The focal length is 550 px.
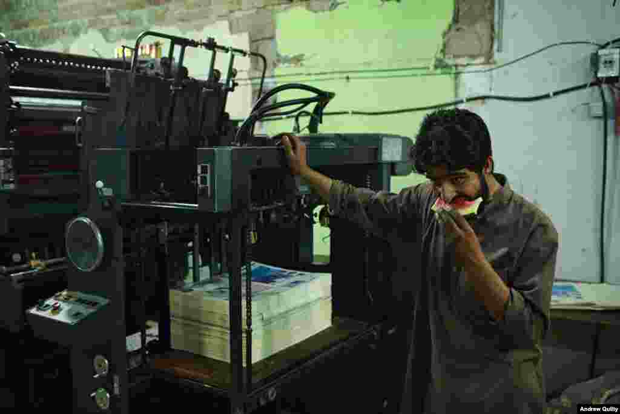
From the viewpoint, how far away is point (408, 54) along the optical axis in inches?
98.1

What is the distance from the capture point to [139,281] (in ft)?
4.28

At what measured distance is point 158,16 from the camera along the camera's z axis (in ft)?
10.9

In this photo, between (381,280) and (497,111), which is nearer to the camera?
(381,280)

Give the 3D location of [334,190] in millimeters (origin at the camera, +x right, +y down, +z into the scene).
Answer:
(61, -41, 1358)

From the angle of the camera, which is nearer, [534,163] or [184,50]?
[184,50]

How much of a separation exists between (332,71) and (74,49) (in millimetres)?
2076

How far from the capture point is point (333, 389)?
179cm

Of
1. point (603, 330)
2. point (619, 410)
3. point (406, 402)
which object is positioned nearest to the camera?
point (406, 402)

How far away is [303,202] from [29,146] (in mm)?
924

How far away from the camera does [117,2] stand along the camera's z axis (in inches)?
138

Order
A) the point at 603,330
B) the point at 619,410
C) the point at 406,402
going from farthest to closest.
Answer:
the point at 603,330, the point at 619,410, the point at 406,402

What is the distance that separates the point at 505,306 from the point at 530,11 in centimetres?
158

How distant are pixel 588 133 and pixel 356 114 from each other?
101 centimetres

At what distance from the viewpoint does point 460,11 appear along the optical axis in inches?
93.1

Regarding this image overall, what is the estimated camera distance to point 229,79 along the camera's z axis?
5.19 feet

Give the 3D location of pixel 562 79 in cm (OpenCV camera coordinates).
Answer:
(102, -52, 221)

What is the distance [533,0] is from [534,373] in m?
1.61

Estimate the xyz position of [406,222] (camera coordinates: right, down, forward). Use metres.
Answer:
(0.26, 0.04, 1.50)

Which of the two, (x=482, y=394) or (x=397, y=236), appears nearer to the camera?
(x=482, y=394)

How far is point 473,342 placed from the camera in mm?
1266

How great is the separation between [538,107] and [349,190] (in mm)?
1257

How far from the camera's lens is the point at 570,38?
2.19 metres
